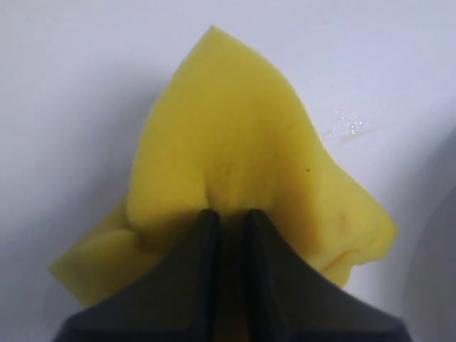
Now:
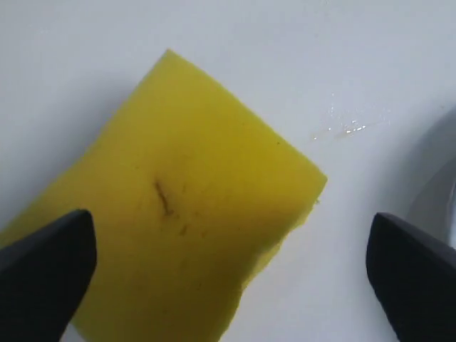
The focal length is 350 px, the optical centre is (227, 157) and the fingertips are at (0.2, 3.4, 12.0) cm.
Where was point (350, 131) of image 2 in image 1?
[358, 133]
